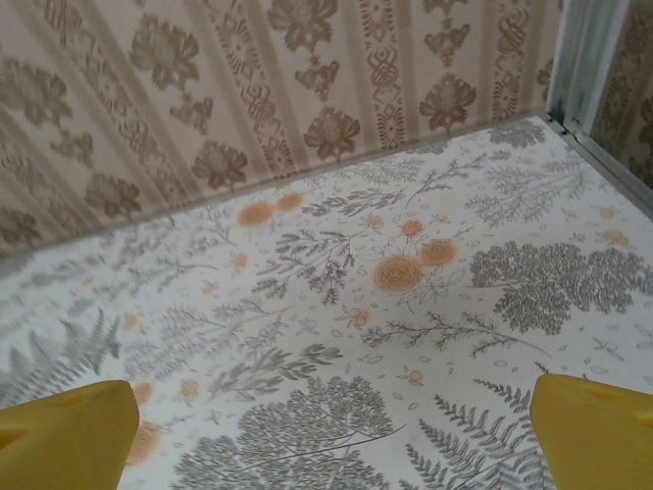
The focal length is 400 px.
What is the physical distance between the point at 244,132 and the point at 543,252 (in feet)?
1.084

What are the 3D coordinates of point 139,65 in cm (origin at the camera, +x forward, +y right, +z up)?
(38.9, -18.7, 17.6)

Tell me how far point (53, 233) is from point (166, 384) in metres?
0.324

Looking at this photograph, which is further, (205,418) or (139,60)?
(139,60)

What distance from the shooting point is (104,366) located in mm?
346

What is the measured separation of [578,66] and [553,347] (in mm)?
314

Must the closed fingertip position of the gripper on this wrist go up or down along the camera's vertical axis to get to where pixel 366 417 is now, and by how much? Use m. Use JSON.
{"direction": "down", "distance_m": 0.081}

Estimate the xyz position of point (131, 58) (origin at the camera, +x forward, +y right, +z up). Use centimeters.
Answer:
(38.3, -19.3, 18.1)

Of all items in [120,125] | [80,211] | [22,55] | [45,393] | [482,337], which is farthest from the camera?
[80,211]

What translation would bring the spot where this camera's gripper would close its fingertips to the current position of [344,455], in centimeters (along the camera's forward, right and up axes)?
(16.2, 0.8, -10.0)

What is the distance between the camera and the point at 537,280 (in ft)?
1.016

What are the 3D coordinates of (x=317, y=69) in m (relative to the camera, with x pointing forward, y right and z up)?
(0.417, -0.012, 0.183)

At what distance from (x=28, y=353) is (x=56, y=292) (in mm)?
73

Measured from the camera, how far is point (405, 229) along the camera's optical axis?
376 millimetres

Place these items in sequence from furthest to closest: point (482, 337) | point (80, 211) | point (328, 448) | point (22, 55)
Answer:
point (80, 211), point (22, 55), point (482, 337), point (328, 448)

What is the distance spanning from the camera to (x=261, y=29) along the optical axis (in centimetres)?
38.2

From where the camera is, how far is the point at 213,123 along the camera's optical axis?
0.441 meters

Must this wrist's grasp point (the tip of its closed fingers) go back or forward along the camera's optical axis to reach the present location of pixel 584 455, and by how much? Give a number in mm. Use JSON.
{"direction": "back", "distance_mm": 17}

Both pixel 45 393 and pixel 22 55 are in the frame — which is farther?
pixel 22 55

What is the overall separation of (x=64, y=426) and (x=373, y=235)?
1.064 feet

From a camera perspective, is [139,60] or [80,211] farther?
[80,211]

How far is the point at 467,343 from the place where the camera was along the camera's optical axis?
28.8cm

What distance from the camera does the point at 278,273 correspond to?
1.230 ft

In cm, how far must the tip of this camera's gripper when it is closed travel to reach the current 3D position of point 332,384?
20.7

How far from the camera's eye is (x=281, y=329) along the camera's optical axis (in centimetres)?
33.2

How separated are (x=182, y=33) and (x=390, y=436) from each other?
1.275ft

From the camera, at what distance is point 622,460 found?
2.62 inches
